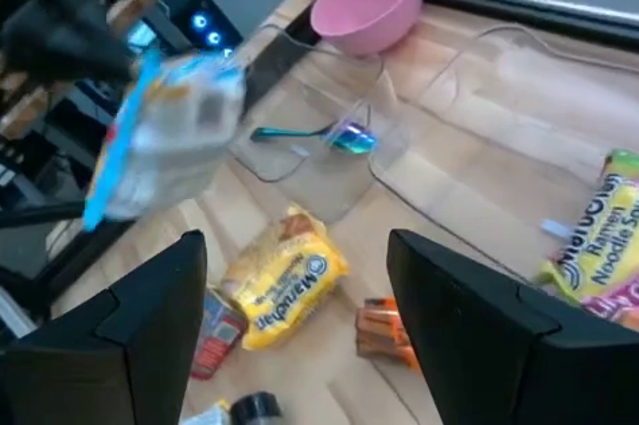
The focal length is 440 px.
Along the hand's own axes, what displacement gets it to the ramen packet near [622, 269]? A rough figure will do.
21 centimetres right; 9 centimetres down; 14 centimetres forward

Going 12 centimetres along the direction the fingers point: short of the snack bag near [287, 271] still? (yes/no)
yes

